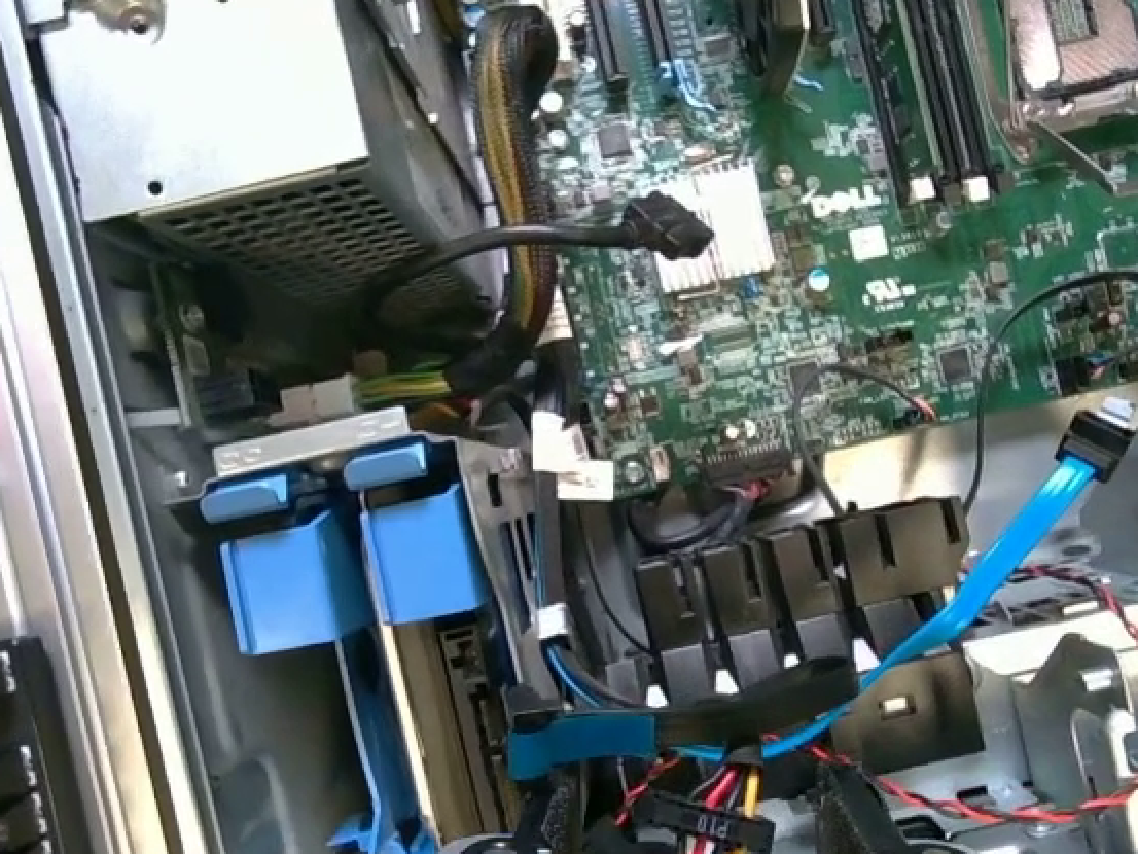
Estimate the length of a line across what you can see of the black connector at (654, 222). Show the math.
Physical span: about 2.8 cm
Edge pixels: (626, 208), (706, 248)
Span in pixels = sqrt((706 - 626)^2 + (248 - 208)^2) = 89 px
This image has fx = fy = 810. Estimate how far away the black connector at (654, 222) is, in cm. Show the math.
Distance from the camera = focal length * physical span / span in pixels = 810 * 2.8 / 89 = 25.5 cm
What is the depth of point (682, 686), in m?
0.24
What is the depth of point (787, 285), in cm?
31.5
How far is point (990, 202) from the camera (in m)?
0.31
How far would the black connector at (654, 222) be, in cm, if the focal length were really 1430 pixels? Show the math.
Distance from the camera = focal length * physical span / span in pixels = 1430 * 2.8 / 89 = 45.0 cm
